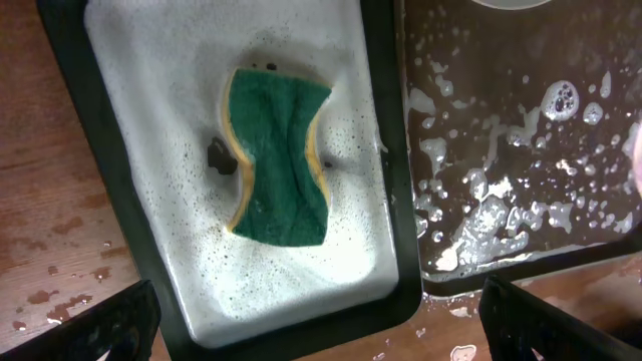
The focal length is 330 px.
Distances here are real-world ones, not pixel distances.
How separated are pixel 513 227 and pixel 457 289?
7.9 centimetres

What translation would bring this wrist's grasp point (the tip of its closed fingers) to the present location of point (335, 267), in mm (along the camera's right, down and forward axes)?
(12, 38, 178)

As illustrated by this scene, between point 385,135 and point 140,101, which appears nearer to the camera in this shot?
point 140,101

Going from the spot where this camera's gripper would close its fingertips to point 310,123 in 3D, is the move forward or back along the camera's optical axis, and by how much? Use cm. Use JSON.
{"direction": "forward", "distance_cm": 12.7}

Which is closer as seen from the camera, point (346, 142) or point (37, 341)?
point (37, 341)

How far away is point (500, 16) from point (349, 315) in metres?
0.279

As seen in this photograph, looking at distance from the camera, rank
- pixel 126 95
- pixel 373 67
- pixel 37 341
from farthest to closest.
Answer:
1. pixel 373 67
2. pixel 126 95
3. pixel 37 341

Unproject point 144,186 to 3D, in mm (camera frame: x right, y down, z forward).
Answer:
(-125, 3, 227)

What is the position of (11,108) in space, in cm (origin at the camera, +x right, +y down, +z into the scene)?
(-19.6, -4.6, 20.3)

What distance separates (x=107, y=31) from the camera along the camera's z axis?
20.2 cm

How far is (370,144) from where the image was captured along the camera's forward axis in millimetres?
257

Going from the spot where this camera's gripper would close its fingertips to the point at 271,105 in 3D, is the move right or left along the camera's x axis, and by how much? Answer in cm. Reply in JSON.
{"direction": "left", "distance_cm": 3.2}

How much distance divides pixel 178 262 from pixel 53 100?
0.135m

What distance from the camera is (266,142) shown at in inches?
8.46

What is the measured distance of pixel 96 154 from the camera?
0.216m

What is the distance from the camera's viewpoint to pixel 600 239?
0.336 meters

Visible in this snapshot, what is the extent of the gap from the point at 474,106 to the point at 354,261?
6.48 inches

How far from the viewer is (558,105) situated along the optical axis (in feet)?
0.948

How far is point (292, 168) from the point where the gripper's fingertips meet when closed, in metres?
0.136

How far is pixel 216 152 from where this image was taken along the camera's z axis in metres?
0.233

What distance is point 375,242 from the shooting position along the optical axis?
277 mm

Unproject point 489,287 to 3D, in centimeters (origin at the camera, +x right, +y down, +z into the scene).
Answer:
(4.7, 3.0, 9.2)

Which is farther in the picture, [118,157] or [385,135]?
[385,135]

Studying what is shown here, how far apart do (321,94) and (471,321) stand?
27.1cm

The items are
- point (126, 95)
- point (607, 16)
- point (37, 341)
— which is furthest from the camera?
point (607, 16)

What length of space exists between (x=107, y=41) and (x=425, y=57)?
0.728 ft

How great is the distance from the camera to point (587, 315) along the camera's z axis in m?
0.361
